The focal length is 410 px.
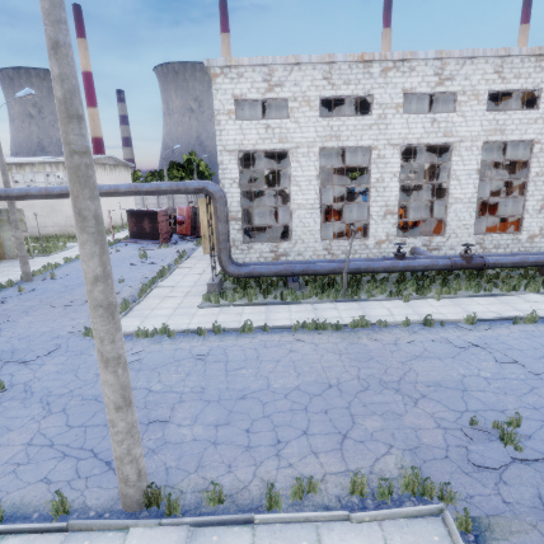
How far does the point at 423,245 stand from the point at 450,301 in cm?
734

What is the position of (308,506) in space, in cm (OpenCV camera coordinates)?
(61, 397, 657)

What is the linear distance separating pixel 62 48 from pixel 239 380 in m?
8.37

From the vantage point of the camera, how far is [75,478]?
7525mm

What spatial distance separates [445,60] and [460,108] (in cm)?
254

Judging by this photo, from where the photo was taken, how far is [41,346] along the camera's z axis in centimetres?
1430

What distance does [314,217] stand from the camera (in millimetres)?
23717

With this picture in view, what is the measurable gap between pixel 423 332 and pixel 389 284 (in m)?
6.87

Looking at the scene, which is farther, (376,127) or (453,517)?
(376,127)

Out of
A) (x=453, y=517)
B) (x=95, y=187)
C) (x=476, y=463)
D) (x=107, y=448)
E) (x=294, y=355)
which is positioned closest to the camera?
(x=95, y=187)

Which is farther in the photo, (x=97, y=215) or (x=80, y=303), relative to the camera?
(x=80, y=303)

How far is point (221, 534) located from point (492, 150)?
141ft

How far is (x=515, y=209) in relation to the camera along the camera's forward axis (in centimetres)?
3725

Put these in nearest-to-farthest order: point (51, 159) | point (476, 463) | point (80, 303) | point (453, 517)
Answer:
point (453, 517) → point (476, 463) → point (80, 303) → point (51, 159)

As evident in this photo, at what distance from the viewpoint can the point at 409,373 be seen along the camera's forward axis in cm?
1112

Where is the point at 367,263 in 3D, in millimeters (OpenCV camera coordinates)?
(4695, -344, 19849)

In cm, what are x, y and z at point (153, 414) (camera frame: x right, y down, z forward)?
(-283, 344, 952)

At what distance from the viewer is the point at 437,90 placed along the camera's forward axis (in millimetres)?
22287

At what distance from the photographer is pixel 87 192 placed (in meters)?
5.62

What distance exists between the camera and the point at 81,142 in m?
5.52

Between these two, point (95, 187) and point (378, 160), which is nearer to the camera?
point (95, 187)

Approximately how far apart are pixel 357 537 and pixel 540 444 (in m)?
4.54

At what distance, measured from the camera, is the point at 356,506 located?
6515mm
